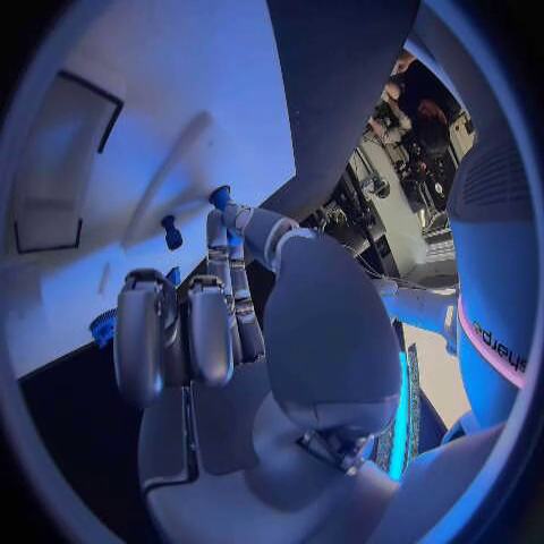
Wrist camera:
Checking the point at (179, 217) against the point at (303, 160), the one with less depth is the point at (179, 217).
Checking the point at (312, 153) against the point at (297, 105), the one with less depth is the point at (297, 105).
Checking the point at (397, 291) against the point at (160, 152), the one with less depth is the point at (160, 152).
